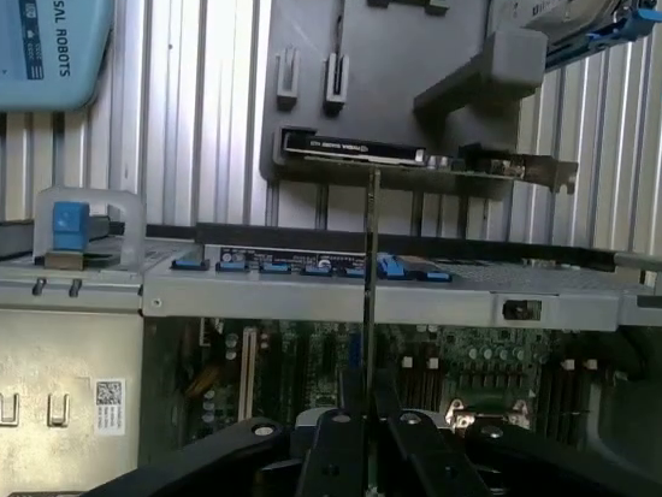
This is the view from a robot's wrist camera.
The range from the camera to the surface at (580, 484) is 8.4 cm.
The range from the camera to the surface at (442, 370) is 37.9 cm.
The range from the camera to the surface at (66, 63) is 31.1 cm.
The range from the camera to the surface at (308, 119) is 36.5 cm.
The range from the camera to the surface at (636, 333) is 35.4 cm.
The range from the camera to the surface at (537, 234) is 40.7 cm.
